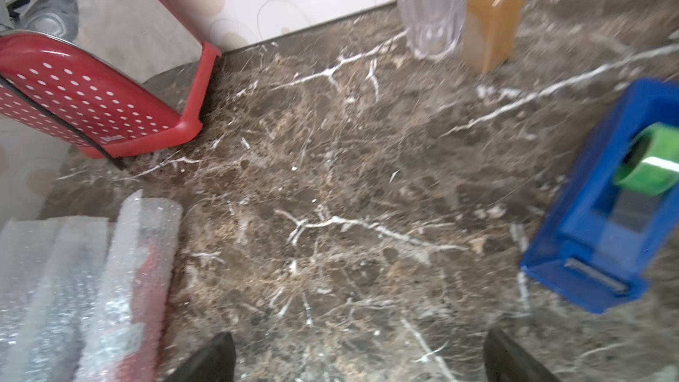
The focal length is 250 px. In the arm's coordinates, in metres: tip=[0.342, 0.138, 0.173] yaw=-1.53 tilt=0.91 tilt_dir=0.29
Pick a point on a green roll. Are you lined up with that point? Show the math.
Green roll: at (658, 140)
Going straight down, the gripper lands at: (411, 329)
Gap right in the image ~ 0.174 m
Gap up in the image ~ 0.108 m
Image right, in the arm's axes = (cos(yaw), sin(yaw)) = (cos(-1.53), sin(-1.53)) = (0.041, -0.999)
Image up, in the arm's axes = (-sin(yaw), cos(yaw)) = (0.999, 0.041)
Move = gap right * image right + gap up * image up = 0.174 * (0.041, -0.999) + 0.108 * (0.999, 0.041) = (0.115, -0.169) m
Goal = tip + move = (0.342, 0.138) + (0.115, -0.169) = (0.457, -0.031) m
Distance to move = sqrt(0.115**2 + (-0.169)**2) = 0.204 m
Lined up (within 0.02 m)? 0.204 >= 0.02, so no
